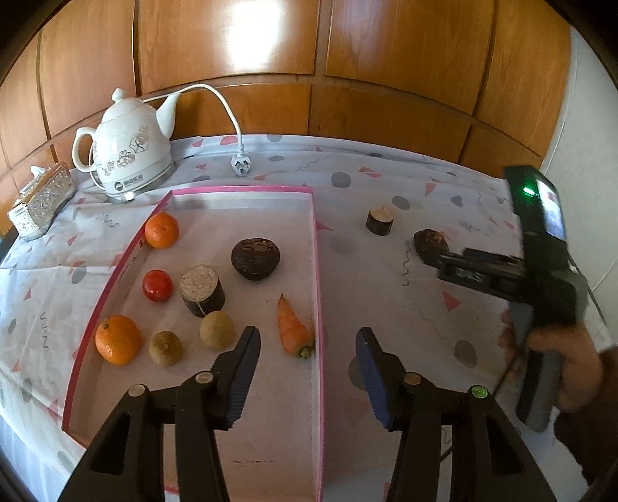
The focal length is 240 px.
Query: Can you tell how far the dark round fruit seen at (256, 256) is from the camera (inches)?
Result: About 7.8 in from the camera.
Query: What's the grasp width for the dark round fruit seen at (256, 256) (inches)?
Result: Best guess: 1.6 in.
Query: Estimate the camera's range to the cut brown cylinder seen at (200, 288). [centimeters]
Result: Depth: 16.7 cm.
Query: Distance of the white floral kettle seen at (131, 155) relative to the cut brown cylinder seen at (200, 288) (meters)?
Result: 0.287 m
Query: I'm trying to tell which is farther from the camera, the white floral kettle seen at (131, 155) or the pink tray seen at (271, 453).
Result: The white floral kettle, by depth.
